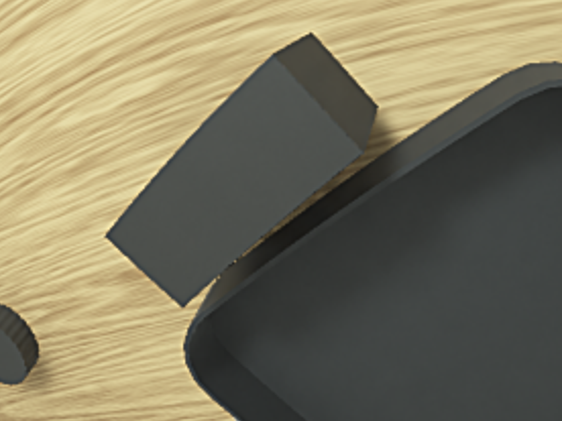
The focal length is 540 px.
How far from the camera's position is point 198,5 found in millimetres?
215

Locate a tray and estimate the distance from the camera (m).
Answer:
[485,324], 0.244 m

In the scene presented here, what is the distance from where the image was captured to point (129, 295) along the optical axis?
11.36 inches

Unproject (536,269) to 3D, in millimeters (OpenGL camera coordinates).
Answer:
(116, -25, -226)

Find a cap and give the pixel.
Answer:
(1, 342)

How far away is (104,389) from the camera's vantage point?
12.94 inches

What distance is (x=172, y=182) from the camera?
182 mm

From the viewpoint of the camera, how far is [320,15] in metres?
0.21

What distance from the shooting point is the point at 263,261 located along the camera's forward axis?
8.81 inches

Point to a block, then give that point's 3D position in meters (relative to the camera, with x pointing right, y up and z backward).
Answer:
(247,169), at (-0.011, 0.013, -0.174)

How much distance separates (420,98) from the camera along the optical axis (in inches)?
8.30

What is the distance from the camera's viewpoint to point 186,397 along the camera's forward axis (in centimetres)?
31.5
